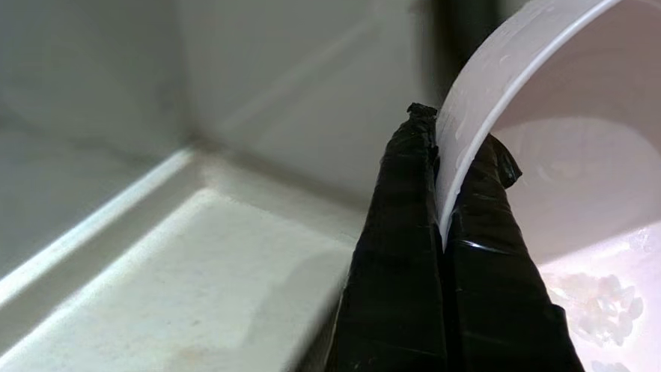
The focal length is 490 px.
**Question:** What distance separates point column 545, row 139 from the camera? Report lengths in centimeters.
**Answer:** Somewhere near 15.7cm.

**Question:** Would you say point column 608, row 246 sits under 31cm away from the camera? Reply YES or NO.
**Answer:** YES

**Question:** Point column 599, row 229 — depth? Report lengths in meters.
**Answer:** Maybe 0.165m.

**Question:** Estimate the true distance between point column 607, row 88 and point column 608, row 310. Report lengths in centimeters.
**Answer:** Best guess: 7.4cm.

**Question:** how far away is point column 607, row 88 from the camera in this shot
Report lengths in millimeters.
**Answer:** About 147mm.

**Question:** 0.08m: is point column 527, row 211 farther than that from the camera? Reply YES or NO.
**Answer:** YES

